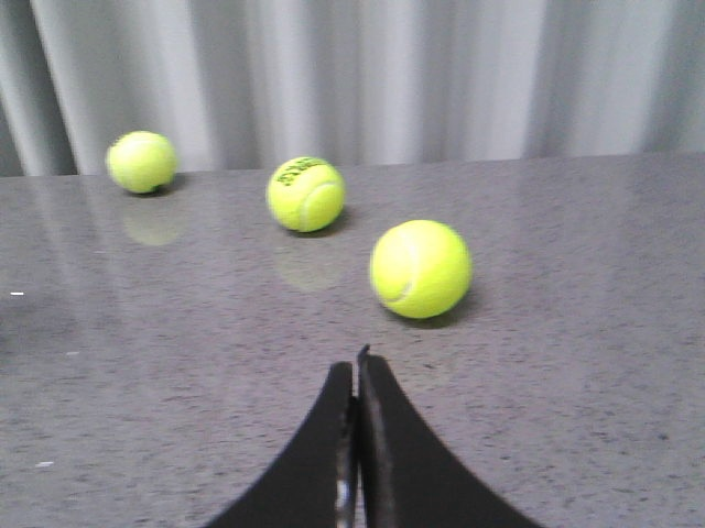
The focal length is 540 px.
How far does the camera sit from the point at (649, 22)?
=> approximately 23.1 in
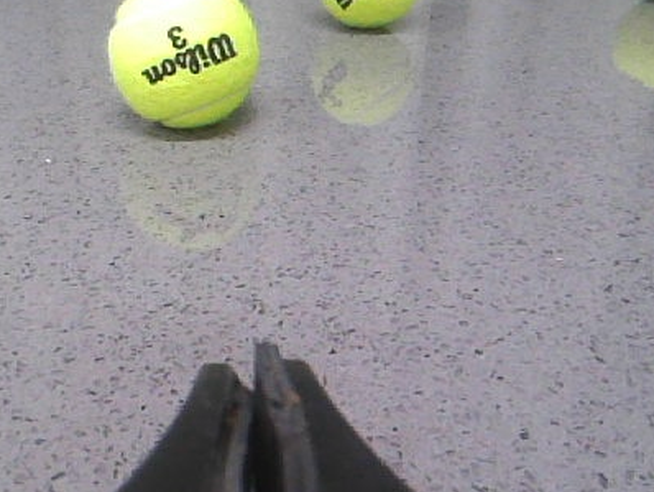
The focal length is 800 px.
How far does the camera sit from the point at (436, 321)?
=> approximately 9.7 in
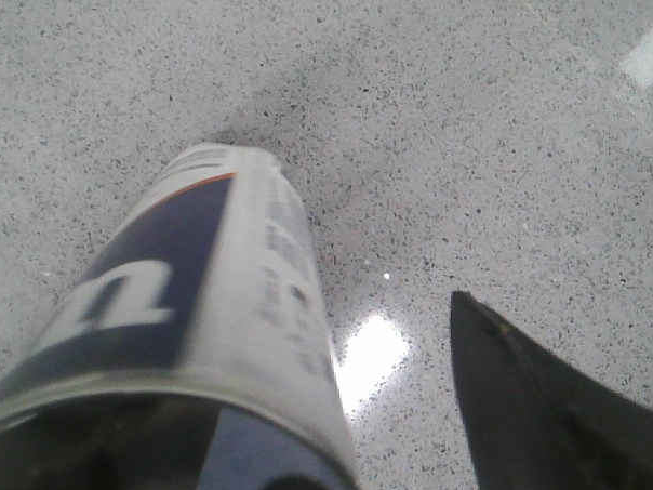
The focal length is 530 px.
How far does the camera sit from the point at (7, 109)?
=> approximately 11.2 in
